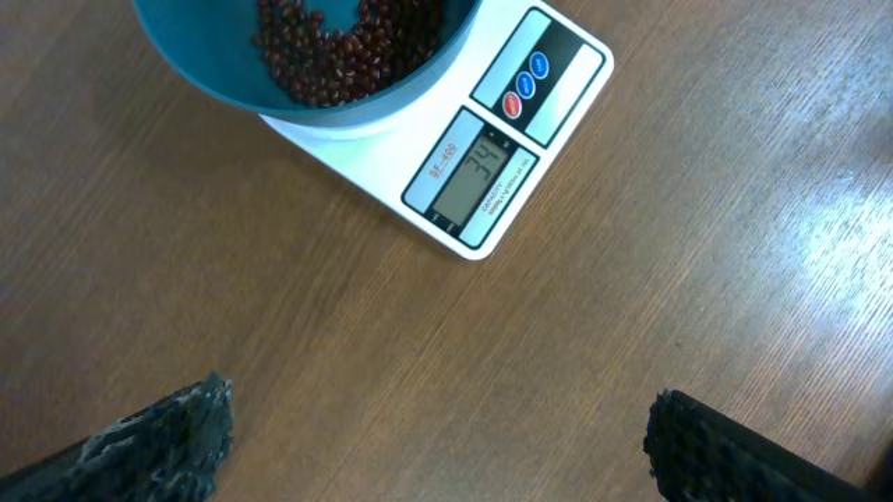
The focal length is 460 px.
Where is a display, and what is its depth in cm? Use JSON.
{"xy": [484, 159], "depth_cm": 26.8}
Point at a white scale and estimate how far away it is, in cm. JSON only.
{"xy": [451, 161], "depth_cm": 26.8}
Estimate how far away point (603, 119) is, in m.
0.28
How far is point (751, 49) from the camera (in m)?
0.28
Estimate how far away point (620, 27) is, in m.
0.29
